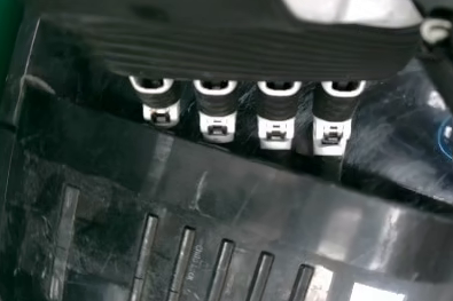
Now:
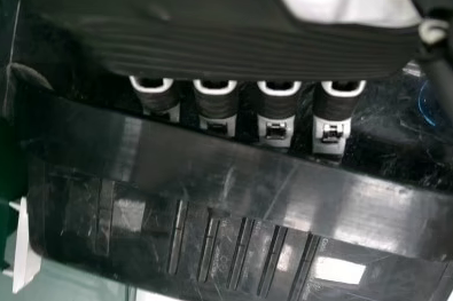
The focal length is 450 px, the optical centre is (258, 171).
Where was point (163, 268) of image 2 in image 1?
out of view
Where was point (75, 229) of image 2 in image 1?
[29, 269]
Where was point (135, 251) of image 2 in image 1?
out of view
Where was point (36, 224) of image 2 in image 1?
out of view
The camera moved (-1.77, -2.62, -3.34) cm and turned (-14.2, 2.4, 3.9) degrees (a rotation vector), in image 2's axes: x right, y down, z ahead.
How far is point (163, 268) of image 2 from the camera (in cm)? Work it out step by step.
In image 1: out of view, so can't triangulate
Depth ≈ 24.0 cm
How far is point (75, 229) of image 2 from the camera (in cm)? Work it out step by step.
In image 1: (29, 269)
Lens distortion: too large to triangulate
Depth ≈ 23.8 cm
